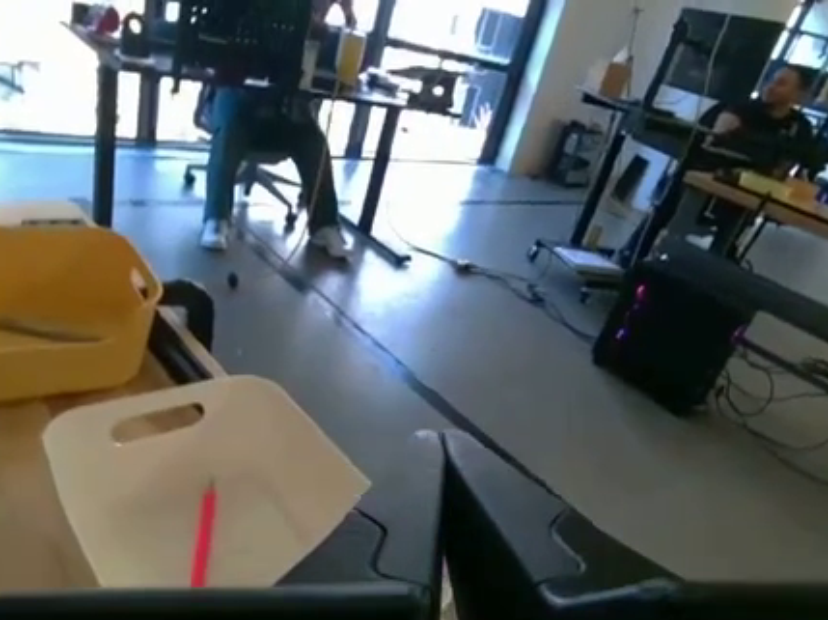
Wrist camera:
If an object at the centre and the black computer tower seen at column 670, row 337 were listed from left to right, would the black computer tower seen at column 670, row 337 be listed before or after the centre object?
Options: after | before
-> after
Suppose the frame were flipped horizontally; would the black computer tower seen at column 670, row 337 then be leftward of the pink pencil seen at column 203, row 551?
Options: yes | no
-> yes
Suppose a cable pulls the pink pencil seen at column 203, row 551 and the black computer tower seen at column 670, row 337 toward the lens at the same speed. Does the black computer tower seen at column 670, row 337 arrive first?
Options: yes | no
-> no
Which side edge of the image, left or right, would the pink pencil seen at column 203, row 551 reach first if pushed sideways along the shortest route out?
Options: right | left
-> left
